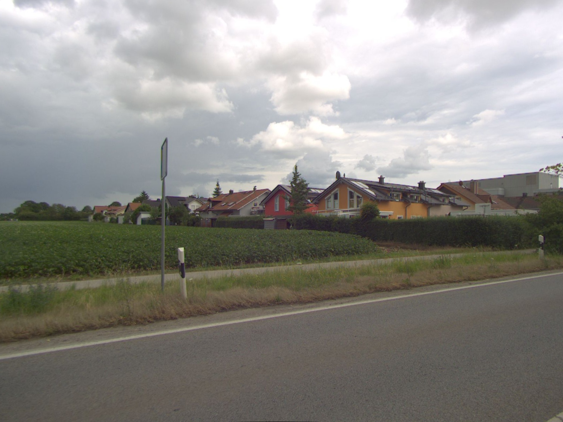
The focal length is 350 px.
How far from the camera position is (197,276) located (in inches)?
363

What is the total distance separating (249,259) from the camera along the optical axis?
1449 cm

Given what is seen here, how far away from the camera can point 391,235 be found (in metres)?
28.1

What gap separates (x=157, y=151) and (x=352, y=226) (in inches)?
1007

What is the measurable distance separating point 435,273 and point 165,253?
1004 cm

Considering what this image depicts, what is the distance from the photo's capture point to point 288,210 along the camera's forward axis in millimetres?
47447

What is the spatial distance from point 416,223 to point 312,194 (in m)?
22.7

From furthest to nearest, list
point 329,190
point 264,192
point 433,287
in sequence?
1. point 264,192
2. point 329,190
3. point 433,287

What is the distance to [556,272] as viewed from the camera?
969cm

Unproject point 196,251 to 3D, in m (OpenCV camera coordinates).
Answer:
(-3.48, 1.59, 14.18)

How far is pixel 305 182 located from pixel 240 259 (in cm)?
2608

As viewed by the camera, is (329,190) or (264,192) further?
(264,192)

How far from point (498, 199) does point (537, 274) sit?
62355 mm

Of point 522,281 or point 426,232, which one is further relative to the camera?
point 426,232

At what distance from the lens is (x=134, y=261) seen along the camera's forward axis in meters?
12.4

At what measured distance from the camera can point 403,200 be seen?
40292 mm

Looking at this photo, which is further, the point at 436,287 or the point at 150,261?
the point at 150,261

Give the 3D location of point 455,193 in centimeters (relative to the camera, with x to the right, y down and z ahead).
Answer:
(2884, -278, 5750)

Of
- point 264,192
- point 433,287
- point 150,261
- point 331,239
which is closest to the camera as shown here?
point 433,287

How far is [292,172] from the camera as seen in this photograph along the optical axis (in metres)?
38.3

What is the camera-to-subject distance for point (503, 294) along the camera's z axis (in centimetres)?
698

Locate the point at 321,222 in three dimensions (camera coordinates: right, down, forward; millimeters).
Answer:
(3900, 1103, 34064)

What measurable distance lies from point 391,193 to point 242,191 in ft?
111
